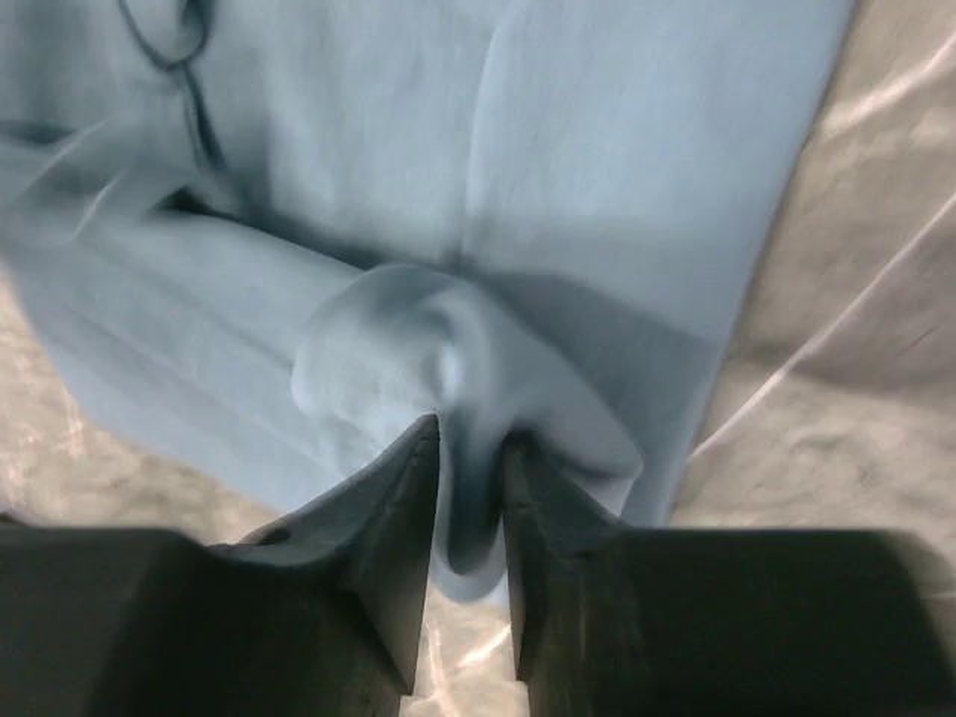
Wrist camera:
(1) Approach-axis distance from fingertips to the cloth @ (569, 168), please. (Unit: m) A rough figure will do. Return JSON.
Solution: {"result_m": 0.06}
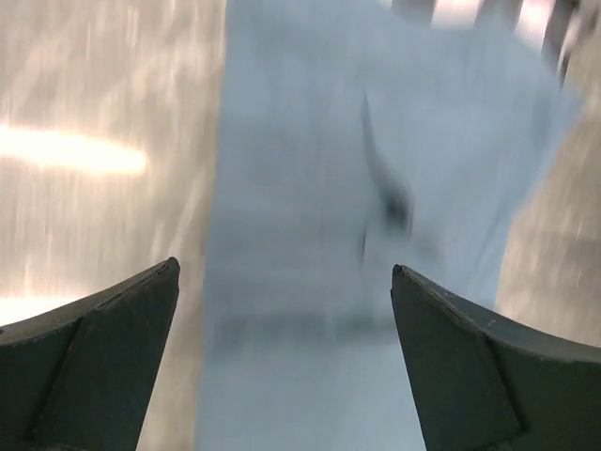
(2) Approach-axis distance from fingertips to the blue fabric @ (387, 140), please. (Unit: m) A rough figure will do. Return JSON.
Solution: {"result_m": 0.19}
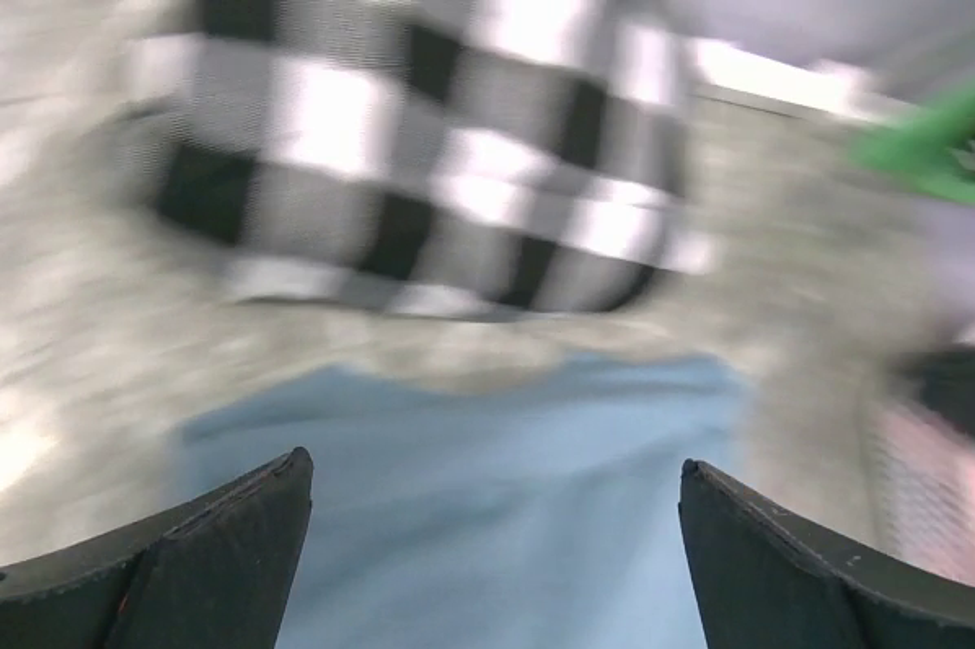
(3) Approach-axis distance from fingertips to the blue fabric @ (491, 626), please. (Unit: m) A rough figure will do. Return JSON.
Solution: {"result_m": 0.03}
